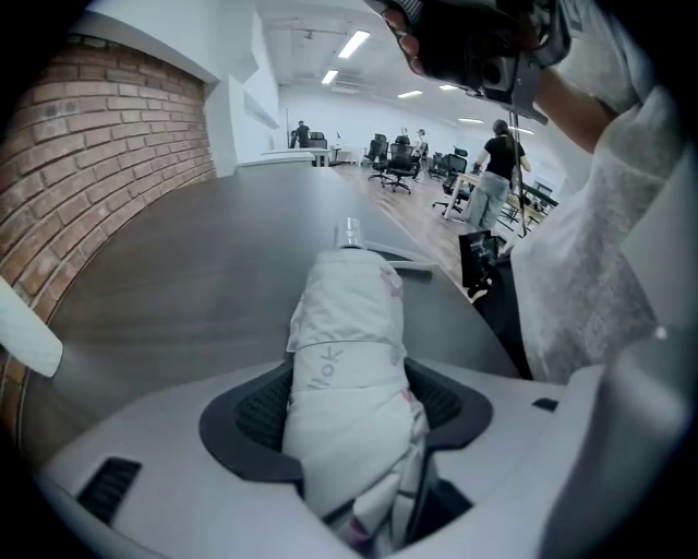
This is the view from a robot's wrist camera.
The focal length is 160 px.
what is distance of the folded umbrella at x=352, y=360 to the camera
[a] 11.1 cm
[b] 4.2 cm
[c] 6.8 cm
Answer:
c
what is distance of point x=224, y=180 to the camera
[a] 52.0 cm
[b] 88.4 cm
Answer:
a
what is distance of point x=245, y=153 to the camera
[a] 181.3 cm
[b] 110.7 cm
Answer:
b
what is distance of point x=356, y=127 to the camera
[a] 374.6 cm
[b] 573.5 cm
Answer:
a
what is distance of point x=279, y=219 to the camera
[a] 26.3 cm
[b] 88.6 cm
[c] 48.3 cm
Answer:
a
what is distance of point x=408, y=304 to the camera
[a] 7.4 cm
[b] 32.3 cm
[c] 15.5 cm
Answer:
c
